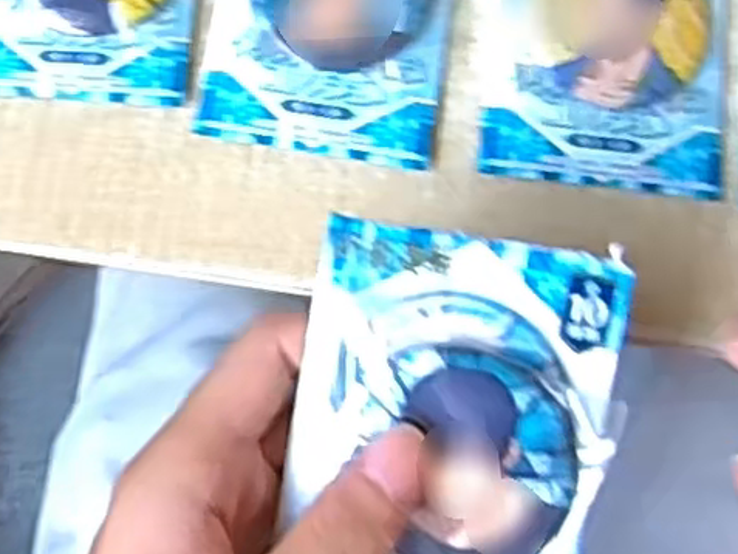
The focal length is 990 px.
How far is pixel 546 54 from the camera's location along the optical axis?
11.26 inches

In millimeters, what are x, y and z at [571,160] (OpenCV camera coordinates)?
(58, -35, 288)

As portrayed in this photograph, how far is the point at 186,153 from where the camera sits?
0.946 feet

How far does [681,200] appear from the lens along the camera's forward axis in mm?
293

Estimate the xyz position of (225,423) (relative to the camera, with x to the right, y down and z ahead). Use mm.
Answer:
(-33, 32, 227)

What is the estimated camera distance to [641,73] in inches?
11.33

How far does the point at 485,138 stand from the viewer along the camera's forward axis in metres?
0.29

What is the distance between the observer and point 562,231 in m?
0.29

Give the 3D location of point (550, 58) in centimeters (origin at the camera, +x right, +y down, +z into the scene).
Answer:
(5.2, -6.4, 28.6)

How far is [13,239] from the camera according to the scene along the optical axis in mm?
283

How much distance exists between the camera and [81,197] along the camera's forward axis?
285 millimetres

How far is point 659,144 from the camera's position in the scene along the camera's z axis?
0.29 metres
